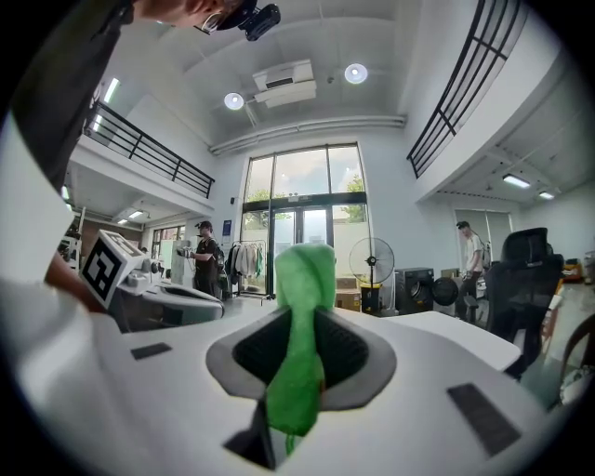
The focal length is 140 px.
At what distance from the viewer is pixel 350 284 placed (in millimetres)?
2702

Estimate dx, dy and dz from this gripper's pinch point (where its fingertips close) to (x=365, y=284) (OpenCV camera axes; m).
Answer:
(1.309, 0.937, 2.594)

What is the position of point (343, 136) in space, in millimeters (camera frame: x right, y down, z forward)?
(1179, -2937, 3517)

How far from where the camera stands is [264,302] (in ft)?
10.172

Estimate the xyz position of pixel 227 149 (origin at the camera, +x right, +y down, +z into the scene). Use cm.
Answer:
(-252.7, -291.2, 390.7)

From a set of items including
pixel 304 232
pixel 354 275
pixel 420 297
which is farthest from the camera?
pixel 304 232

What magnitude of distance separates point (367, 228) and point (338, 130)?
2.999 m

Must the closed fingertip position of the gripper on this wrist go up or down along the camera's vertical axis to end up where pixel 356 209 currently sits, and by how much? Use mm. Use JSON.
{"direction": "up", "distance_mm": 737}

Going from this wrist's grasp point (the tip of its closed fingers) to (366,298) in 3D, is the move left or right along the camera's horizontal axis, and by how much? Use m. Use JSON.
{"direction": "right", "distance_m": 1.247}

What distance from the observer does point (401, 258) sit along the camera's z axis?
2.738m

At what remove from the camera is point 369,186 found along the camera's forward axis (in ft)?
10.299

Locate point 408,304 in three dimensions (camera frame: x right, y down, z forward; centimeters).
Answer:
(181.1, 117.1, 194.1)

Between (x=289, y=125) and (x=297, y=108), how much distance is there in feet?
3.314

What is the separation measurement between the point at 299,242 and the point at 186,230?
13.257 feet

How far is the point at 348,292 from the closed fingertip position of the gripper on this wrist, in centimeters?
261.9

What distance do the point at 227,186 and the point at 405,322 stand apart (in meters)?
4.964

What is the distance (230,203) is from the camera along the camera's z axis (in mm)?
3862

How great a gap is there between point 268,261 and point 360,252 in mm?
2308

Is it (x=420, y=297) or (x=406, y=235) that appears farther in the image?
(x=406, y=235)

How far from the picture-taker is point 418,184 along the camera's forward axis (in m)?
2.623

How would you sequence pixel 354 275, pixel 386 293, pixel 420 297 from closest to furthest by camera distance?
1. pixel 420 297
2. pixel 386 293
3. pixel 354 275

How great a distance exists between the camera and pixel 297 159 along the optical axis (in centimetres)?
400.5

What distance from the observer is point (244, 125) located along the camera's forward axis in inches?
159.70

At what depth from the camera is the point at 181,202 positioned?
2.910 metres

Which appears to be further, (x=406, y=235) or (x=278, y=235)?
(x=278, y=235)

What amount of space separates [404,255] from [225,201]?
502.7 centimetres

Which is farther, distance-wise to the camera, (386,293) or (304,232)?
(304,232)
